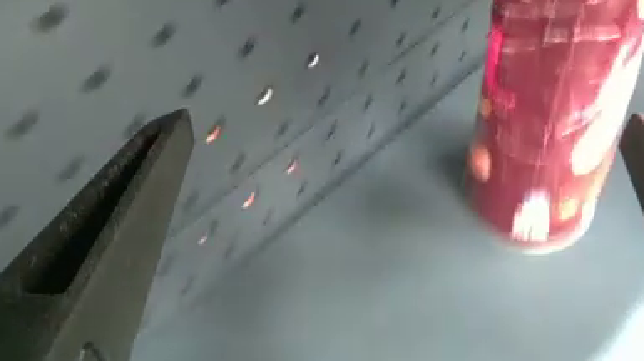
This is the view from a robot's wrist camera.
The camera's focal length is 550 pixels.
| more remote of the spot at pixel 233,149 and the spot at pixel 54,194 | the spot at pixel 233,149 |
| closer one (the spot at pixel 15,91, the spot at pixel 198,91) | the spot at pixel 15,91 |
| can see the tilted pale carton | no |
